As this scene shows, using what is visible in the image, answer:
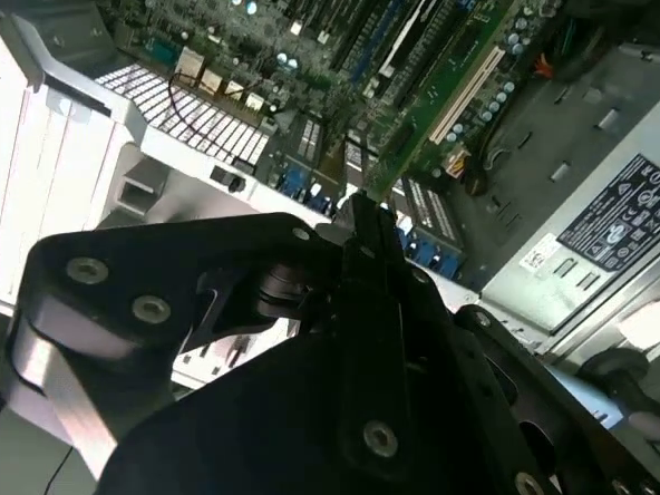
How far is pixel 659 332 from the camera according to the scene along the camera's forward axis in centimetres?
50.0

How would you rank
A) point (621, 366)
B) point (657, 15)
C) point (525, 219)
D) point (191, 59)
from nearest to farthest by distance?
1. point (657, 15)
2. point (525, 219)
3. point (191, 59)
4. point (621, 366)

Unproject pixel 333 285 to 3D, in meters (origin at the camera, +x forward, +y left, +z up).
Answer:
(0.118, -0.001, -0.010)

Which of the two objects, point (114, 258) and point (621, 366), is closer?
point (114, 258)

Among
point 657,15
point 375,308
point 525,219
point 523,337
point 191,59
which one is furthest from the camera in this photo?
point 191,59

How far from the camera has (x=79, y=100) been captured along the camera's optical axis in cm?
24.6

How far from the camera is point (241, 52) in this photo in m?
0.35

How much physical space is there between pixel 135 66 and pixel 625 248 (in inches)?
13.97

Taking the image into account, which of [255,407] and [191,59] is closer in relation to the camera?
[255,407]

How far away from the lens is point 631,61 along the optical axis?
25.4cm

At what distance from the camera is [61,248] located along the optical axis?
7.6 cm

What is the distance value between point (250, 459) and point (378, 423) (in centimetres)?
2.0

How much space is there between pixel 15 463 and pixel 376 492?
1958 mm

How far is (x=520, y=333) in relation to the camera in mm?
300

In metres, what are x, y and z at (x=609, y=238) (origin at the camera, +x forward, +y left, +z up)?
(0.262, -0.169, 0.006)

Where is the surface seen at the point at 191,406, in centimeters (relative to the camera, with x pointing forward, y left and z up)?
(6.5, 2.0, -2.3)

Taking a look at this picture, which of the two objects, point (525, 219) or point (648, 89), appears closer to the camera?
point (648, 89)

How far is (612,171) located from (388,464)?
244 mm

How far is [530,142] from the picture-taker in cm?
31.8

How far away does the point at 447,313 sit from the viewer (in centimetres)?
11.8

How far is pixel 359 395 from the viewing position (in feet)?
0.23

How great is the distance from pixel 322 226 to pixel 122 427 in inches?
3.41

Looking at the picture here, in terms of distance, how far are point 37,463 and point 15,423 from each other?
0.538 ft
